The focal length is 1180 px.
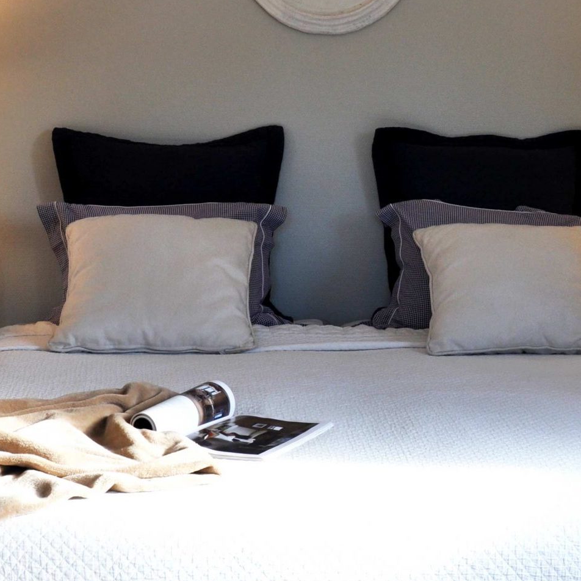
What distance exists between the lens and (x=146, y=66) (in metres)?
3.86

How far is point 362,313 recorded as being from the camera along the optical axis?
3.95 metres

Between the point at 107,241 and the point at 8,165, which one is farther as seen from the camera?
the point at 8,165

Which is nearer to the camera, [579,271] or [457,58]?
[579,271]

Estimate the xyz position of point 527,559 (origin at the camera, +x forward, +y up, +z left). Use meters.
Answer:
(1.97, -0.46, -0.40)

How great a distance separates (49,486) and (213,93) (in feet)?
6.62

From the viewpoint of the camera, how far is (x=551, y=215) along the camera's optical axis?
3496 mm

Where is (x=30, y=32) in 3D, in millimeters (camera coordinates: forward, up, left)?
(3846, 823, 824)

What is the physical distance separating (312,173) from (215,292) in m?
0.83

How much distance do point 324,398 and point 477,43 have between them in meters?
1.67

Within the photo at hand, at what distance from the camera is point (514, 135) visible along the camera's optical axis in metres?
3.86

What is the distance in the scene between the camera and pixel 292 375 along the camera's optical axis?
2.89m

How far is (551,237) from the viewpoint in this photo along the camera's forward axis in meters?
3.23

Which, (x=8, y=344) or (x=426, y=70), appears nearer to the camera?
(x=8, y=344)

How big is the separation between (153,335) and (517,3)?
1.66m

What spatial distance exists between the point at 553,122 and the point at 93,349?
1.71 metres

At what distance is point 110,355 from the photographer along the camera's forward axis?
3.16 meters

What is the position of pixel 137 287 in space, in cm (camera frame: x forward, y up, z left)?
(319, 1, 41)

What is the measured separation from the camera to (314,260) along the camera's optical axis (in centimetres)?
393

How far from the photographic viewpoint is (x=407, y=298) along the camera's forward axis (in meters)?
3.45

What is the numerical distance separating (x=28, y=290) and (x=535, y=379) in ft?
6.11
